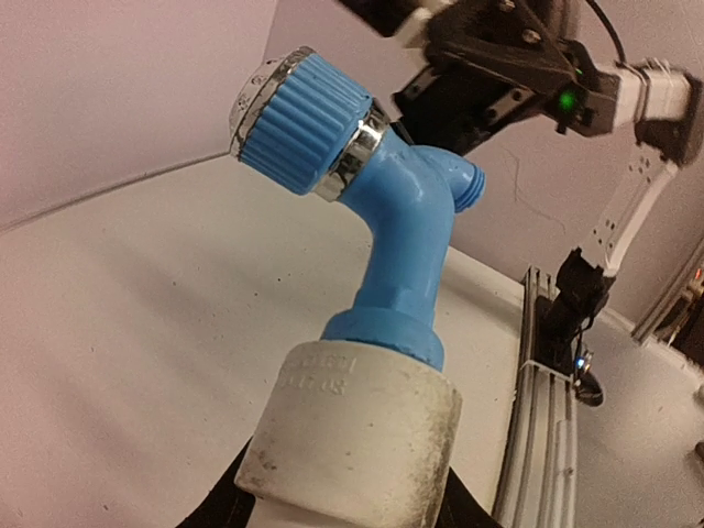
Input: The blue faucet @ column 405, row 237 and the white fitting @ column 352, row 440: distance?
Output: 5.4 centimetres
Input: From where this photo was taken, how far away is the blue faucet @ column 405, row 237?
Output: 9.6 centimetres
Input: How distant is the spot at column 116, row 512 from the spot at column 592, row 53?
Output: 89.1 centimetres
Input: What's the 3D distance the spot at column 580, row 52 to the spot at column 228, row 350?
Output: 43.6 centimetres
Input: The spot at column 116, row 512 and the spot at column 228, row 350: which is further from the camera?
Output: the spot at column 228, row 350
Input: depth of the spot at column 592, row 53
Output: 50.0 centimetres
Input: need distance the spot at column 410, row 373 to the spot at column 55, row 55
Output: 62.2 centimetres
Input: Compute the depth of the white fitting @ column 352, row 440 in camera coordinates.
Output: 5.9 centimetres
